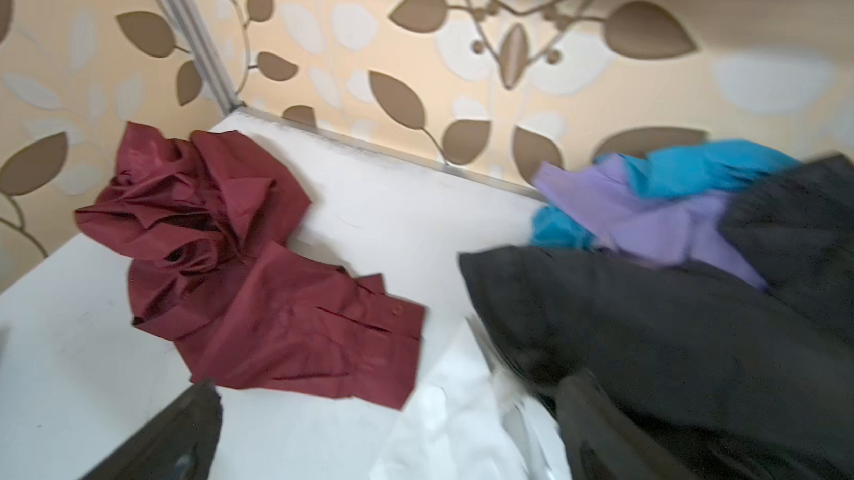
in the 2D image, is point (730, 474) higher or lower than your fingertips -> Point (730, 474) is lower in the 2D image.
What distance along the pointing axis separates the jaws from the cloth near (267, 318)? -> Along the gripper's pointing direction, the cloth near (267, 318) lies ahead of the fingertips by 9.1 in.
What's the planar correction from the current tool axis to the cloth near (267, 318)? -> In the tool frame, pointing the fingers straight at the cloth near (267, 318) calls for a shift of 5.2 in to the left and 7.8 in down.
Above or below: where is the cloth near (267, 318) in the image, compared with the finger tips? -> The cloth near (267, 318) appears above the finger tips in the image.
